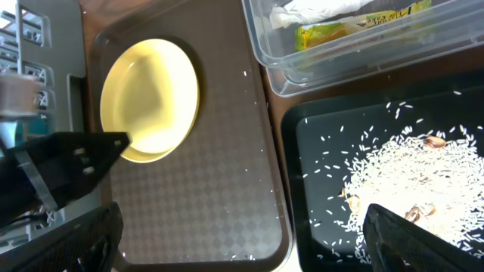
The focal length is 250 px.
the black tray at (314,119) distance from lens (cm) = 29
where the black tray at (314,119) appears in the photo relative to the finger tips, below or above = above
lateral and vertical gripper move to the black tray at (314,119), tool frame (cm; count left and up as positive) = [-9, -3]
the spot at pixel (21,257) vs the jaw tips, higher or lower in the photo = lower
